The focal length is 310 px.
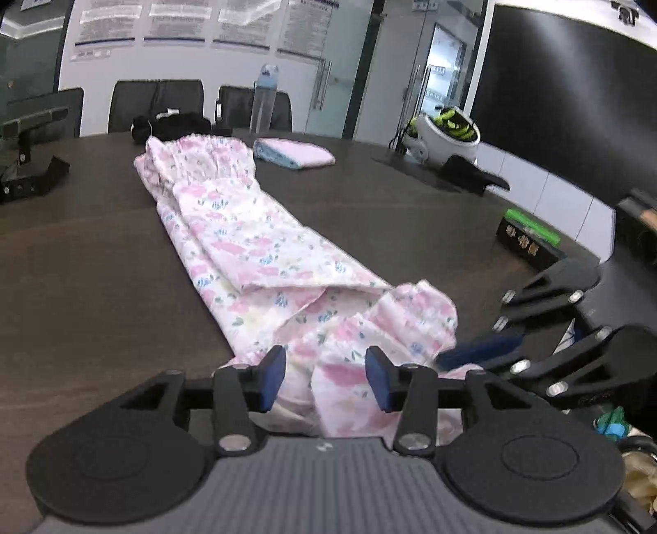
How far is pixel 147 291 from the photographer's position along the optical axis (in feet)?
0.674

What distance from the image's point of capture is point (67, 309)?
164mm

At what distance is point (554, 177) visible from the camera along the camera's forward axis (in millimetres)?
1727

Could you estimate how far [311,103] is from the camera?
3.037 meters

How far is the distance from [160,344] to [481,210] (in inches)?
30.25

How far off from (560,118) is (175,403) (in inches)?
102.77

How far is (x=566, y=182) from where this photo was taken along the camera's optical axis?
1.658 metres

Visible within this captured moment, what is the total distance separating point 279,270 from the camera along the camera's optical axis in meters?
0.234

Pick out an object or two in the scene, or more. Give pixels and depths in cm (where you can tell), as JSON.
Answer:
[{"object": "water bottle", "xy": [265, 98]}, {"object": "pink floral dress", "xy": [246, 242], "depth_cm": 26.5}, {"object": "dark box", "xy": [529, 240], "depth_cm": 44.9}]

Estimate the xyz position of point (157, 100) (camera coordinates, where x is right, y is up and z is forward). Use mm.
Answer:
(-800, 840, 1109)

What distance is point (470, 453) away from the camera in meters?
0.051

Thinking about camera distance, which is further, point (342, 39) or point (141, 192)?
point (342, 39)

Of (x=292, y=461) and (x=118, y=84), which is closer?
(x=292, y=461)

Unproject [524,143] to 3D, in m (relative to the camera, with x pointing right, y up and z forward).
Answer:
(1.532, 1.049, 1.850)

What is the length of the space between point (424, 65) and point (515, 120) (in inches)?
78.60

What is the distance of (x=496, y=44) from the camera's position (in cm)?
171.7

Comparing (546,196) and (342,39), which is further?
(342,39)

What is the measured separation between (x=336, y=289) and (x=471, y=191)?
0.898m
